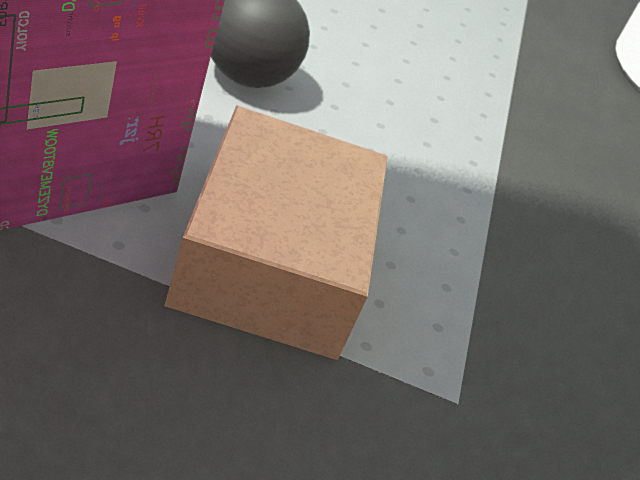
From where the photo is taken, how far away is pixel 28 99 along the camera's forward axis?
9.23 inches

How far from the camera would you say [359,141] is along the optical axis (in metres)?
0.351

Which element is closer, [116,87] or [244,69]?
[116,87]

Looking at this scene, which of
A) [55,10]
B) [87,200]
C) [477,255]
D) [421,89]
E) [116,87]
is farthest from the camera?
[421,89]

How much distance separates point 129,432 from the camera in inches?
8.86

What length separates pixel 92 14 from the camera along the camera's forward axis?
0.228 meters

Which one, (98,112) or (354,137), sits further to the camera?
(354,137)

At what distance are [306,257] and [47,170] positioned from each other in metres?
0.077

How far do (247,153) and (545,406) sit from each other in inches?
4.67

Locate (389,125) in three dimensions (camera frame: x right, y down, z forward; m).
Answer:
(0.028, -0.046, 0.366)

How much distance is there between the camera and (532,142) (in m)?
0.391

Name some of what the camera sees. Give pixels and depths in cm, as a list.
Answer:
- box (282, 235): 25.2 cm

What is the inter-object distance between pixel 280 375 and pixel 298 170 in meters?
0.064

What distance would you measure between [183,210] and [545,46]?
255mm

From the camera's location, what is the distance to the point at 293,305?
0.251 m

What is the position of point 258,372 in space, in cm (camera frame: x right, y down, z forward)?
(-1.7, 3.7, 25.2)

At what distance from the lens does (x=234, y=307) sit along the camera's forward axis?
25.4 cm

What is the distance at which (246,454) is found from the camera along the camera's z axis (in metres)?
0.231
